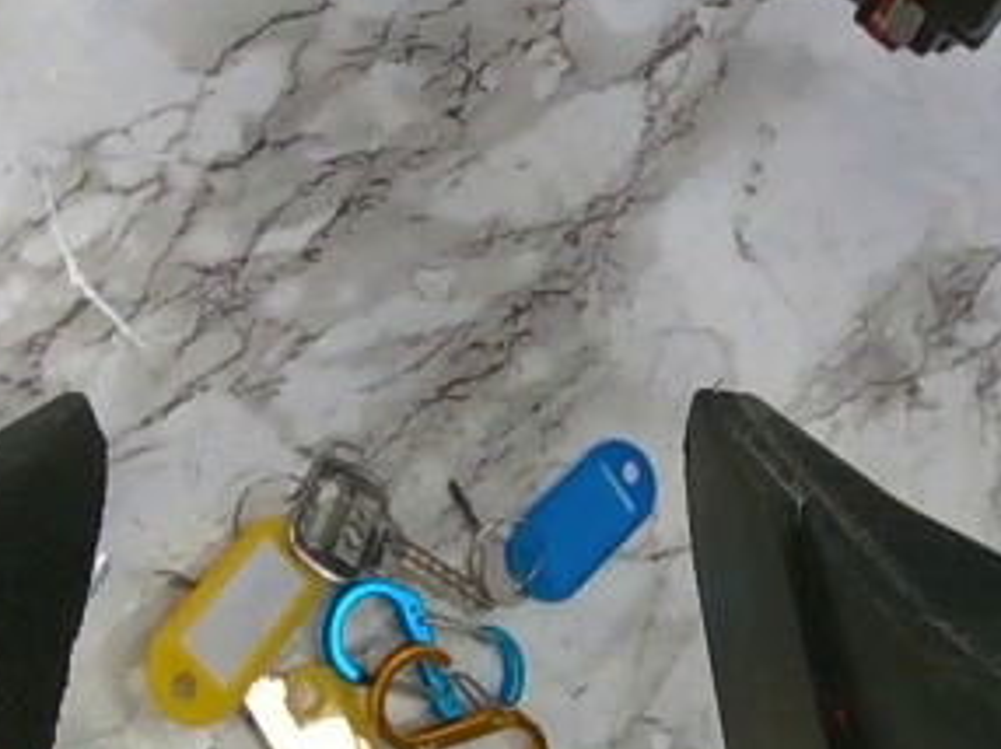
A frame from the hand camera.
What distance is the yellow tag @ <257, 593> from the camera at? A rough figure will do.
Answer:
28 centimetres
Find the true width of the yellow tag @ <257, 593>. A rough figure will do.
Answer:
2 centimetres
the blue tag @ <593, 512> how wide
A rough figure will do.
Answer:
2 centimetres
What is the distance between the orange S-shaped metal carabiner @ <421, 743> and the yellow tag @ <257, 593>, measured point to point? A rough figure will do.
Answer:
5 centimetres
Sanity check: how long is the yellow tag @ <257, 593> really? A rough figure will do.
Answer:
4 centimetres
